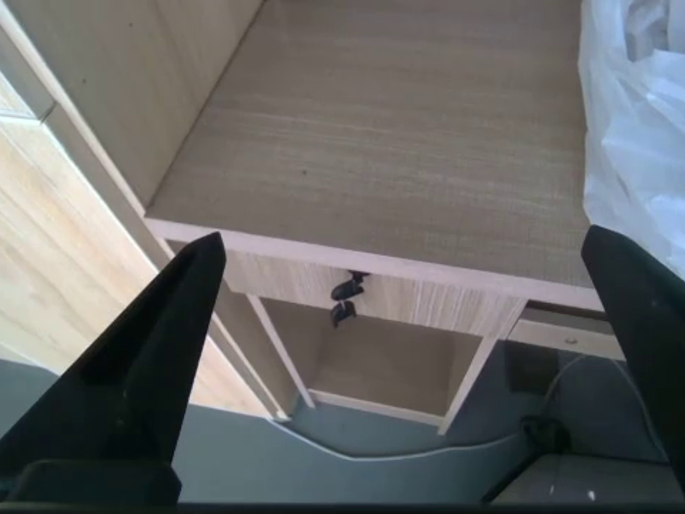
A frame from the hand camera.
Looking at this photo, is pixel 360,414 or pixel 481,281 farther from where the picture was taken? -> Pixel 360,414.
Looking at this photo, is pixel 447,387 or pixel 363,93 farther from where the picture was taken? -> Pixel 447,387.
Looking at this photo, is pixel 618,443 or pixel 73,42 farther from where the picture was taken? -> Pixel 618,443.
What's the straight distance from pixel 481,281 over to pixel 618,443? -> About 31.2in.
